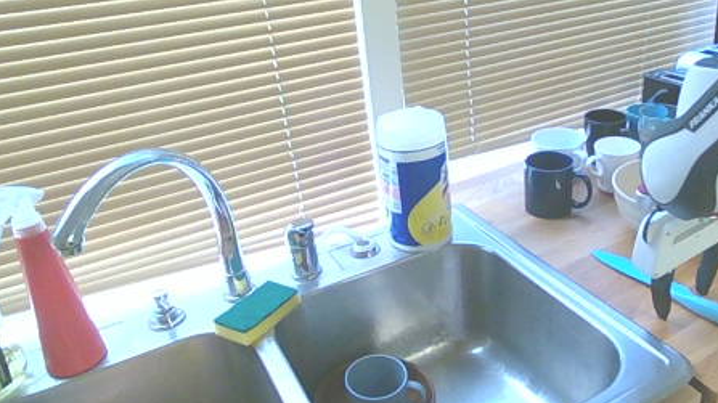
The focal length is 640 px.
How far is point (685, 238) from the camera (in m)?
0.77
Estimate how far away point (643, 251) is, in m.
0.76
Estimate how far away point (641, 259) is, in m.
0.76
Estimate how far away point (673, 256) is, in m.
0.77
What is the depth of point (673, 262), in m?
0.77
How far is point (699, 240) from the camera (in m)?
0.79
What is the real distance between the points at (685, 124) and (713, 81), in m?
0.12
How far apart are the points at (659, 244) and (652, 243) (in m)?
0.007
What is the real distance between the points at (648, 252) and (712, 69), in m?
0.22
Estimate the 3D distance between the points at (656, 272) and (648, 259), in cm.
2.0
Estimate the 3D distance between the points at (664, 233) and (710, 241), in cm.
11.0
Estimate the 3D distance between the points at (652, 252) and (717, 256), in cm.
15.8
